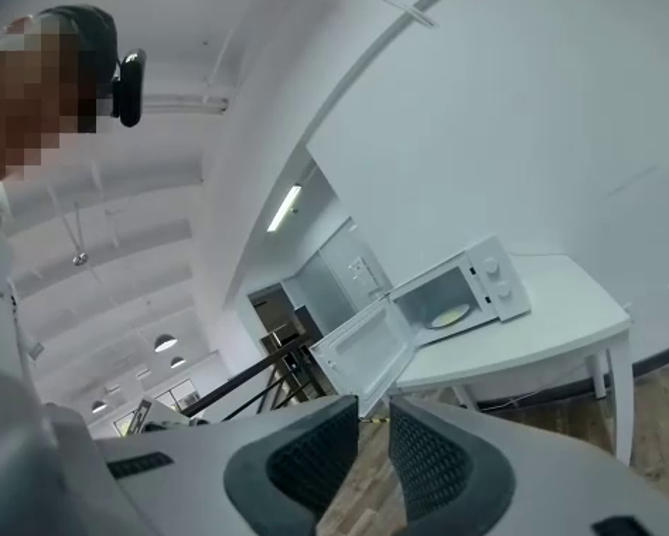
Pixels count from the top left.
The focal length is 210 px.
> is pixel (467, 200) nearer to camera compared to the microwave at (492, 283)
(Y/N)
N.
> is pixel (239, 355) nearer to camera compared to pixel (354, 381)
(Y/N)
N.
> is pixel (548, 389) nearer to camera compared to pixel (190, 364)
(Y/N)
Y.
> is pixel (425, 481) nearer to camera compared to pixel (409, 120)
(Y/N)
Y.
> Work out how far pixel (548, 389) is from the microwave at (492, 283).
Approx. 37.2 in.
